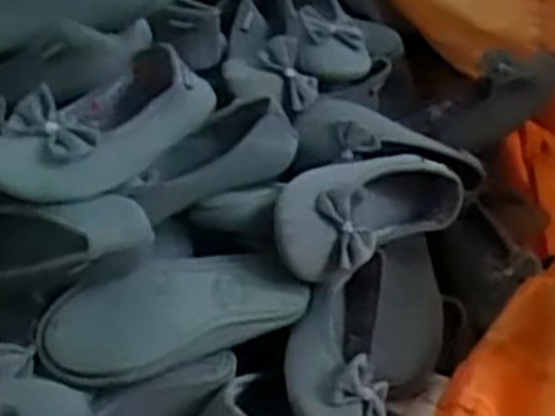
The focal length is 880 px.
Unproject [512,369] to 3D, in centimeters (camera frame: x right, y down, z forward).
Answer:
(22.0, 15.1, 82.4)

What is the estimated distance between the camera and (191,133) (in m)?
0.880

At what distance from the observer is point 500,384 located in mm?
794

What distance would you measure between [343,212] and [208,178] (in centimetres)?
14.6

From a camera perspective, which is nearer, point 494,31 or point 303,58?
point 303,58

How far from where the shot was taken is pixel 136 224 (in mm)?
744

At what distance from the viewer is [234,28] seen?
105.0cm

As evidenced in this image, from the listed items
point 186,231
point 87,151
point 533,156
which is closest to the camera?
point 87,151

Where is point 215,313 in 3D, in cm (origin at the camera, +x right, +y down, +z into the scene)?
(-5.5, 9.3, 78.7)

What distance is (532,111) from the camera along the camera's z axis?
1.060m

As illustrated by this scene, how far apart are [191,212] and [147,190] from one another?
54mm

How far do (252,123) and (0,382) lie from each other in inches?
13.24

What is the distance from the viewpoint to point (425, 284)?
93.9 cm

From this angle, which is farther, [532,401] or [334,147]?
[334,147]

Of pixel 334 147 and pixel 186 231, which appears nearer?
pixel 186 231

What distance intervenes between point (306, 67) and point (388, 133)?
11.7 centimetres

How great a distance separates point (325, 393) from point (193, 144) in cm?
27.9

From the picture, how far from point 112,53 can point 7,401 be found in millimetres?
328

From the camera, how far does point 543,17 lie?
106.0cm

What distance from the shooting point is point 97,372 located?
0.739 meters

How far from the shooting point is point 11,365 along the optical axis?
73.1 centimetres

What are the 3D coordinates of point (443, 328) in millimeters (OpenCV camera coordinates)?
(176, 127, 936)

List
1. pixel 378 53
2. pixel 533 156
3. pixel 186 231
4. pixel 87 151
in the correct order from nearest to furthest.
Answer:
1. pixel 87 151
2. pixel 186 231
3. pixel 378 53
4. pixel 533 156
